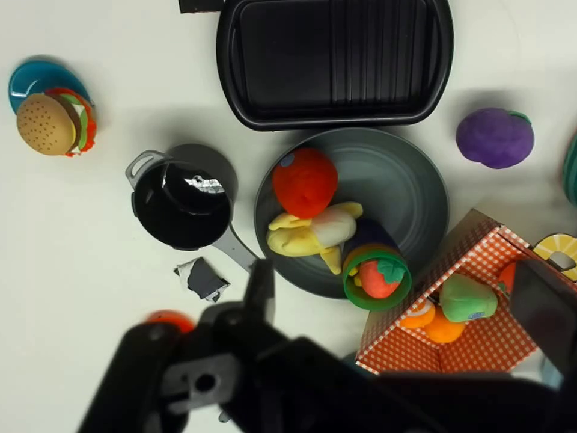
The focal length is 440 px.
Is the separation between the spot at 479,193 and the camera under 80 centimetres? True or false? true
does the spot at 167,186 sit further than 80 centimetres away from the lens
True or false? false
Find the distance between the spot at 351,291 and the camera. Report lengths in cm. 52.3 centimetres
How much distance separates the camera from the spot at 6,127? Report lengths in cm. 56.8 centimetres
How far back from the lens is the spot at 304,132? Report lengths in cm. 54.6 centimetres
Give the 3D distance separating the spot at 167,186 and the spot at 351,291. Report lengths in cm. 27.2 centimetres
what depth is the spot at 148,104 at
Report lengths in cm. 54.2 centimetres
